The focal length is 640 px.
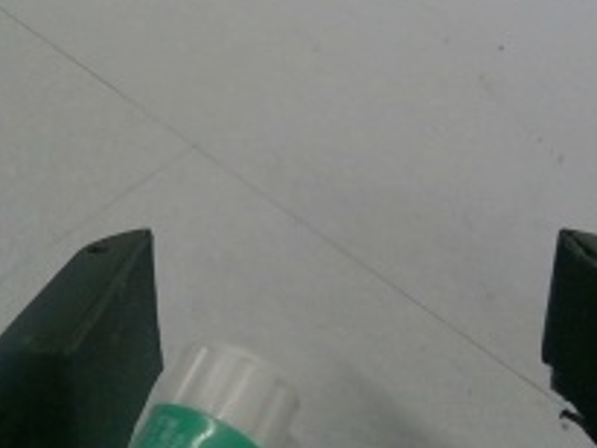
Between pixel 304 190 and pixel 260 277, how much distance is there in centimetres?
3.2

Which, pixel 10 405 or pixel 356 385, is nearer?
pixel 10 405

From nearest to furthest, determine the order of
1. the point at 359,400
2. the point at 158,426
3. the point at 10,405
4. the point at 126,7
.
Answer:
1. the point at 10,405
2. the point at 158,426
3. the point at 359,400
4. the point at 126,7

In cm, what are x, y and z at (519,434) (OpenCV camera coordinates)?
(4.8, 4.6, 13.7)

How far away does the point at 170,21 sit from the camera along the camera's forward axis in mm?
227

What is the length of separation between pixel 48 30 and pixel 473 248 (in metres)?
0.16

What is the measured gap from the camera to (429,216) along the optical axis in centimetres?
17.5

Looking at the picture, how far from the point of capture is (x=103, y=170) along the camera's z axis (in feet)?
0.59

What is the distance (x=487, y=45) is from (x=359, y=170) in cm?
8.0

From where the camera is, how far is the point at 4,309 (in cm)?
15.1

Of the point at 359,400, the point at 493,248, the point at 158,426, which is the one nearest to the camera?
the point at 158,426

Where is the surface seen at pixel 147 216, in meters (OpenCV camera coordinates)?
(-0.041, -0.002, 0.171)

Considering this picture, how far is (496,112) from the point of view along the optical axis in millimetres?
203

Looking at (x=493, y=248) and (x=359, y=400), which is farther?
(x=493, y=248)

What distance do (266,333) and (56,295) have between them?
0.260 feet

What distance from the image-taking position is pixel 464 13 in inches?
9.37

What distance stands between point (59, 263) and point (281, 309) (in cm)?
5.8

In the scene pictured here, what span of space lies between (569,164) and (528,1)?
0.09 metres

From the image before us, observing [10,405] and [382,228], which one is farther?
[382,228]

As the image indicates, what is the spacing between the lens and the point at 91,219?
17.0cm

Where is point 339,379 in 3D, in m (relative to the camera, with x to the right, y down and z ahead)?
(0.009, 0.035, 0.143)

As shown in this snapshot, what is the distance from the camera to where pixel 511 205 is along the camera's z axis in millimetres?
179

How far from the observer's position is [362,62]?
8.54 inches
